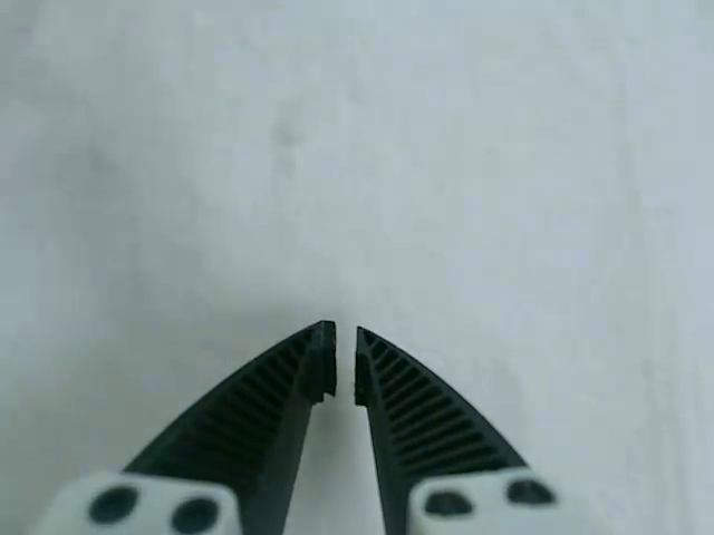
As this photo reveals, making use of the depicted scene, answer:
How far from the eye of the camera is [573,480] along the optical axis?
0.14 meters

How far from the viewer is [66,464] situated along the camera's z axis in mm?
140

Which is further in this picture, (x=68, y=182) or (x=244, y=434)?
(x=68, y=182)

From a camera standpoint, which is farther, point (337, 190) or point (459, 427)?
point (337, 190)

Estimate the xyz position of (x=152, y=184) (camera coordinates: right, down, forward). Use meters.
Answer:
(-0.064, -0.025, 0.151)

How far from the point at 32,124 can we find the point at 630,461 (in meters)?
0.20

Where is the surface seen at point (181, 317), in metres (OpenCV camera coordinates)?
(-0.054, 0.014, 0.146)

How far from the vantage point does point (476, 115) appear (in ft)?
0.49

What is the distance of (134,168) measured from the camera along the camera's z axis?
0.498 feet

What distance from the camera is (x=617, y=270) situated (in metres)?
0.14

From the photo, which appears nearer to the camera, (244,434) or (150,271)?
(244,434)

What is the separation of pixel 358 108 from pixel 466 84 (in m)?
0.03

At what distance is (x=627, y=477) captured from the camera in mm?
137

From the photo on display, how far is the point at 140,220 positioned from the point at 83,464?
0.233 feet

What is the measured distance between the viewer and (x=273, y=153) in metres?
0.15

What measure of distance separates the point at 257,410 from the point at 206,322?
0.06m

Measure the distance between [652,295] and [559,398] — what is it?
0.04m

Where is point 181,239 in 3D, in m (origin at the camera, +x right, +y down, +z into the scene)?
(-0.055, -0.008, 0.149)

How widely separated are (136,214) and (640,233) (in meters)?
0.15

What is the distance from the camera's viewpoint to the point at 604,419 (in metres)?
0.14

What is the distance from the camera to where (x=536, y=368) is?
141mm
